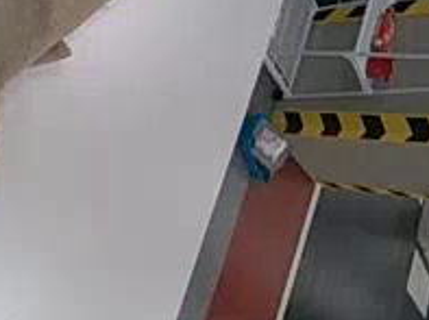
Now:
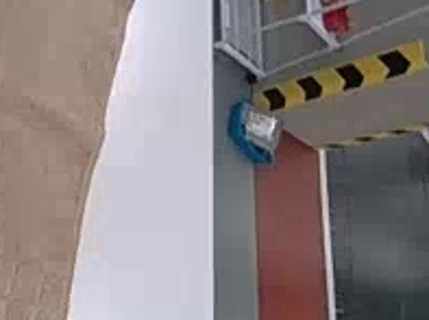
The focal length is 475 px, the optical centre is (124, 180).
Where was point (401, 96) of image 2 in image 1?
[415, 162]
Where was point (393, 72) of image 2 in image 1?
[414, 138]
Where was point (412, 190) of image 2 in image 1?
[389, 245]
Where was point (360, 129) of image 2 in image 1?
[364, 179]
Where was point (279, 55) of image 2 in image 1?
[312, 83]
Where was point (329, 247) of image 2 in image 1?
[293, 277]
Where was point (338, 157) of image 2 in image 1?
[332, 196]
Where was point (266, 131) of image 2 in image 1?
[274, 152]
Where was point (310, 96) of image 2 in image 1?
[327, 133]
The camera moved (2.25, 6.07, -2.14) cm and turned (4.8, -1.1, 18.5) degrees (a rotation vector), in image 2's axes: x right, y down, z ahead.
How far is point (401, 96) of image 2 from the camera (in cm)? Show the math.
Same point in image 1: (415, 162)
Lens distortion: small
Corrected for the turn = (415, 162) rotated by (-4.8, 1.1, -18.5) degrees = (411, 108)
Disparity in y = 108 - 96 = 12 px
Pixels from centre = 108 - 180 = -72 px
Depth = (focal length × move down - pixels from centre × move ahead) / disparity = (475 × 6.07 - (-72) × (-2.14)) / 12 = (2883.25 - 154.08) / 12 = 2729.17 / 12 = 227.4 cm
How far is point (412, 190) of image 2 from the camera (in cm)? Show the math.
Same point in image 1: (389, 245)
Lens distortion: small
Corrected for the turn = (389, 245) rotated by (-4.8, 1.1, -18.5) degrees = (417, 195)
Disparity in x = 417 - 412 = 5 px, too small to triangulate
Depth ≈ 487.2 cm
